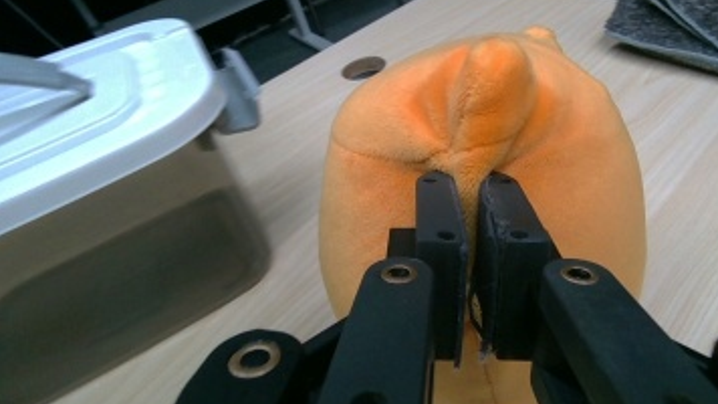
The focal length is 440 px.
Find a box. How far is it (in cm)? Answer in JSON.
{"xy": [132, 247], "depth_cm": 22.1}
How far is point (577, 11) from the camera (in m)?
0.488
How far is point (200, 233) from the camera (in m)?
0.238
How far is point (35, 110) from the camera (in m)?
0.222
